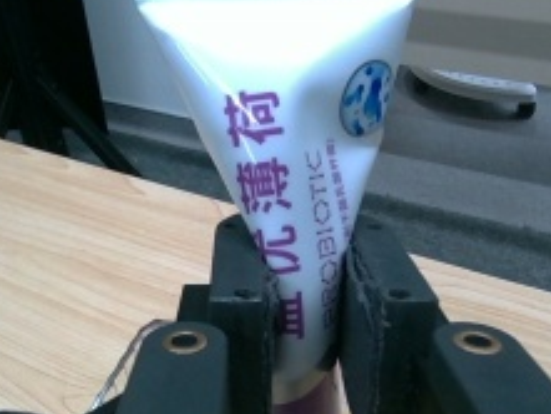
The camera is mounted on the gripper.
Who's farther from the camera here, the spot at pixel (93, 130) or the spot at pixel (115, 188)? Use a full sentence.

Given the spot at pixel (93, 130) and the spot at pixel (115, 188), the farther one from the lens is the spot at pixel (93, 130).

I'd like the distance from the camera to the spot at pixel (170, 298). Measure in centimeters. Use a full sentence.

The spot at pixel (170, 298) has a depth from the camera of 34 cm.

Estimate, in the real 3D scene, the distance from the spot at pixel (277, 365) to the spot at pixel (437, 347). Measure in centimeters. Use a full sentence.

Between the spot at pixel (277, 365) and the spot at pixel (437, 347), the distance is 3 cm.

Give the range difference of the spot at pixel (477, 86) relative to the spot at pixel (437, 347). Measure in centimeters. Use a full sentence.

The front-to-back separation from the spot at pixel (437, 347) back to the spot at pixel (477, 86) is 165 cm.

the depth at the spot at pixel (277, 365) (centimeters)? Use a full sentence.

The spot at pixel (277, 365) has a depth from the camera of 9 cm.

